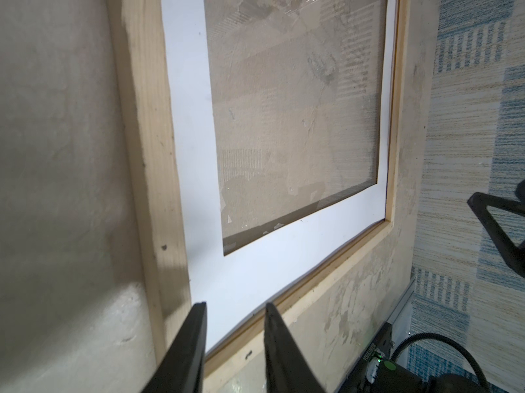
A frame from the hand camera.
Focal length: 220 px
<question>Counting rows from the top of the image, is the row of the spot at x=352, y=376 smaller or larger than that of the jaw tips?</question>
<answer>larger</answer>
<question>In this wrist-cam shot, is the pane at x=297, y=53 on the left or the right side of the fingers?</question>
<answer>right</answer>
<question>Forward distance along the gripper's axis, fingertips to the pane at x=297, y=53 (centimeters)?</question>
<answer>13.5 centimeters</answer>
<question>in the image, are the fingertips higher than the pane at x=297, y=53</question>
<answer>no</answer>
